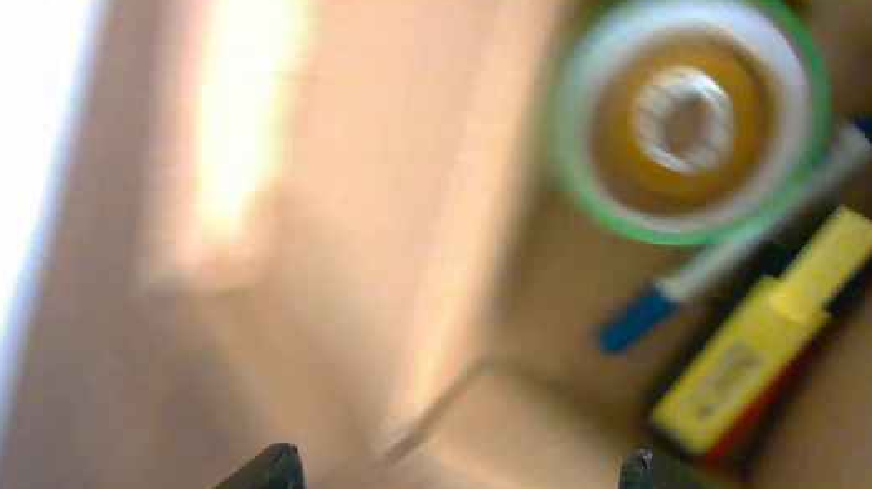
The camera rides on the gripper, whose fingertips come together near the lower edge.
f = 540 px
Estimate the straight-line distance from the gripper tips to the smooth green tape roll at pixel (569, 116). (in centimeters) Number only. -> 14.6
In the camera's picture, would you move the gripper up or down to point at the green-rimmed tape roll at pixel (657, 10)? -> up
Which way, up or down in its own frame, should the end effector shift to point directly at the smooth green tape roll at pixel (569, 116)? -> up
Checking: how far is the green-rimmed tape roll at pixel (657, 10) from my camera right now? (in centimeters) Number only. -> 19.3
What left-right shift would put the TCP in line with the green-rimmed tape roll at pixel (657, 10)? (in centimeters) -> right 6.8
